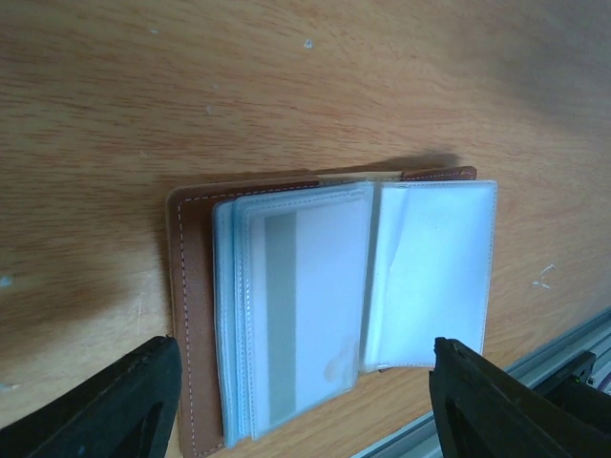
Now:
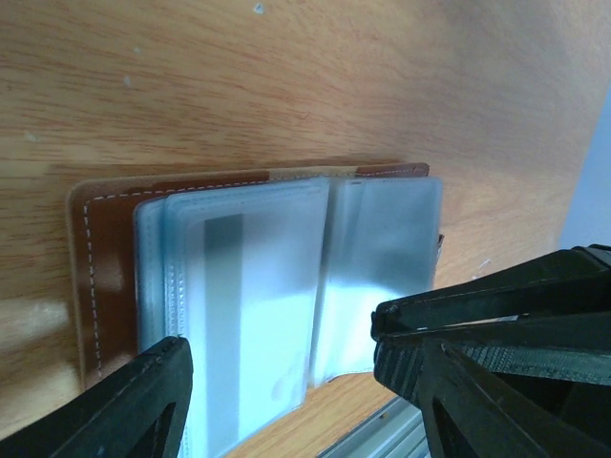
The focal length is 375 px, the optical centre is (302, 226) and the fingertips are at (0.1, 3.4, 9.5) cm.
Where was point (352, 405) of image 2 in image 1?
[405, 400]
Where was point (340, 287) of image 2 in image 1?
[388, 282]
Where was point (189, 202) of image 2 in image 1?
[253, 203]
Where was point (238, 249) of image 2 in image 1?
[292, 243]
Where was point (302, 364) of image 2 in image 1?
[352, 349]
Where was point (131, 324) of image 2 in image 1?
[210, 301]
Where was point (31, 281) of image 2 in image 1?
[141, 262]
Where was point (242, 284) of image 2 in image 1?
[296, 273]
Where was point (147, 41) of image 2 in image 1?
[223, 79]
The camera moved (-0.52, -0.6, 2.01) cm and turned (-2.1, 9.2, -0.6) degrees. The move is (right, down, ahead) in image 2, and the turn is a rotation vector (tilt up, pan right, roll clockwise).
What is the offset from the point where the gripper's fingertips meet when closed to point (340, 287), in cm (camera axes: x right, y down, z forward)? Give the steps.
In image 1: (388, 282)
Lens distortion: small
With the camera's turn undone = (388, 282) rotated by (2.1, -9.2, 0.6) degrees = (326, 267)
Parallax in y = 267 - 287 = -20 px
Pixels from centre = 267 - 226 = 41 px
Depth = (focal length * move down - pixels from centre * move ahead) / parallax = (375 * (-0.6) - 41 * 2.01) / (-20) = (-225 - 82.41) / (-20) = -307.41 / (-20) = 15.4 cm
Right of the camera = (x - centre x) * depth / focal length = (340 - 302) * 15.4 / 375 = 1.6 cm
Down from the camera = (y - centre y) * depth / focal length = (287 - 226) * 15.4 / 375 = 2.5 cm
From the fingertips = (right, down, depth) - fingertips = (1.6, 2.5, 15.4) - (0.1, 3.4, 9.5) = (1.5, -0.9, 5.9) cm
Is that point where the fingertips would close? no
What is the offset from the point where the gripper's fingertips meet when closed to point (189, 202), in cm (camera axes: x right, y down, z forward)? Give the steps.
In image 1: (253, 203)
Lens distortion: small
With the camera's turn undone = (253, 203) rotated by (2.1, -9.2, 0.6) degrees = (190, 187)
Parallax in y = 187 - 202 = -15 px
Pixels from centre = 187 - 226 = -39 px
Depth = (focal length * move down - pixels from centre * move ahead) / parallax = (375 * (-0.6) - (-39) * 2.01) / (-15) = (-225 - (-78.39)) / (-15) = -146.61 / (-15) = 9.8 cm
Right of the camera = (x - centre x) * depth / focal length = (189 - 302) * 9.8 / 375 = -3.0 cm
Down from the camera = (y - centre y) * depth / focal length = (202 - 226) * 9.8 / 375 = -0.6 cm
From the fingertips = (right, down, depth) - fingertips = (-3.0, -0.6, 9.8) - (0.1, 3.4, 9.5) = (-3.1, -4.0, 0.3) cm
Is that point where the fingertips would close? no
